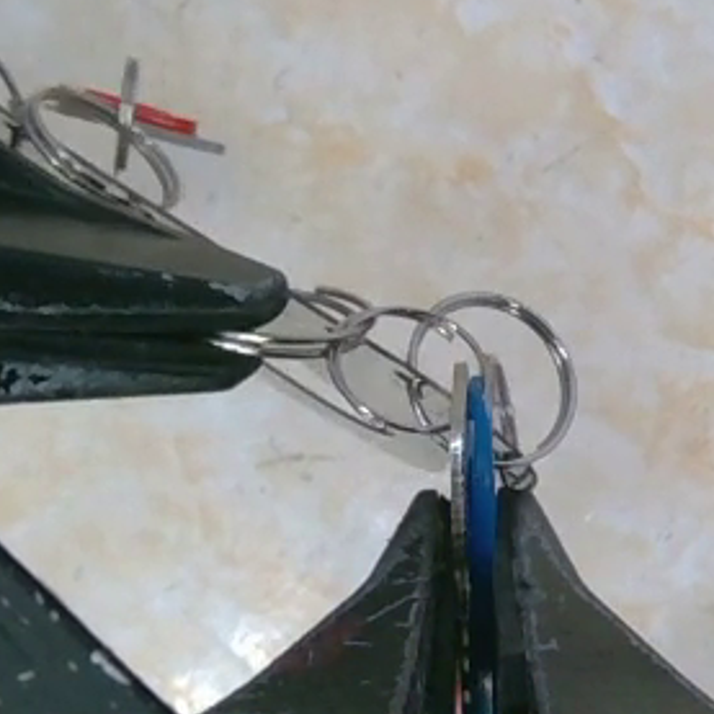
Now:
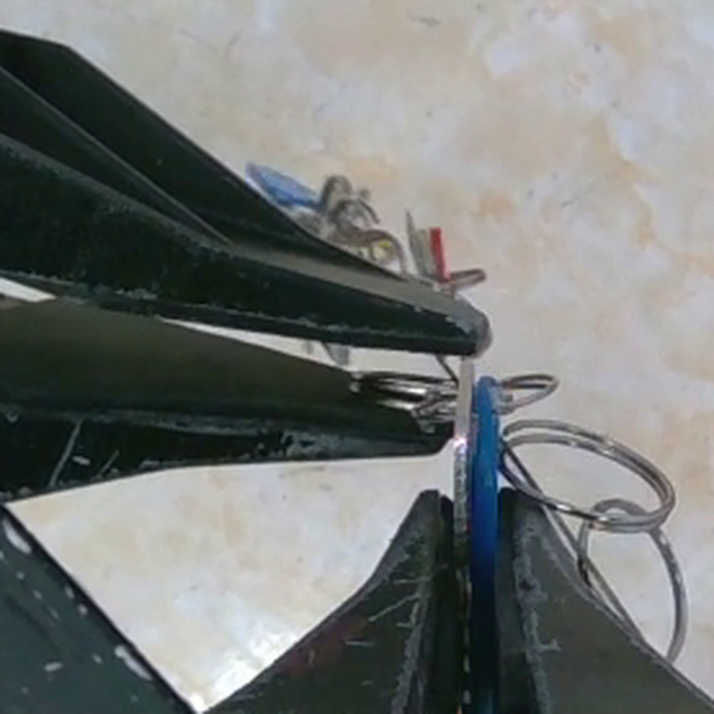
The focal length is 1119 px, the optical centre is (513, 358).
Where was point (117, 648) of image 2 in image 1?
[92, 654]
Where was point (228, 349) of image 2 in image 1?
moved
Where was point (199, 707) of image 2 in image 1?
[186, 710]
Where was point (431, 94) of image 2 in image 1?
[400, 54]
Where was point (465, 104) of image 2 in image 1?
[437, 63]
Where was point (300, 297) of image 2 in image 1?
moved
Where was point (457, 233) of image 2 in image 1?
[433, 202]
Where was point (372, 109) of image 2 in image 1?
[337, 73]
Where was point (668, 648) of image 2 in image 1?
[669, 640]
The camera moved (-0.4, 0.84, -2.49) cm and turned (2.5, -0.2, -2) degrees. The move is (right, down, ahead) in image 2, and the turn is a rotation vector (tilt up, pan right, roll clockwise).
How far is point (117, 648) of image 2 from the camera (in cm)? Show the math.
In image 1: (92, 654)
Lens distortion: small
With the camera's turn undone = (92, 654) rotated by (-2.5, 0.2, 2) degrees = (80, 691)
Disparity in y = 691 - 648 = 43 px
Pixels from centre = 691 - 358 = 333 px
Depth = (focal length * move down - pixels from centre * move ahead) / disparity = (1119 * 0.84 - 333 * (-2.49)) / 43 = (939.96 - (-829.17)) / 43 = 1769.13 / 43 = 41.1 cm
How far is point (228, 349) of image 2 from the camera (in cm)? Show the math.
In image 1: it moved, so can't triangulate
Depth by eye ~ 16.2 cm
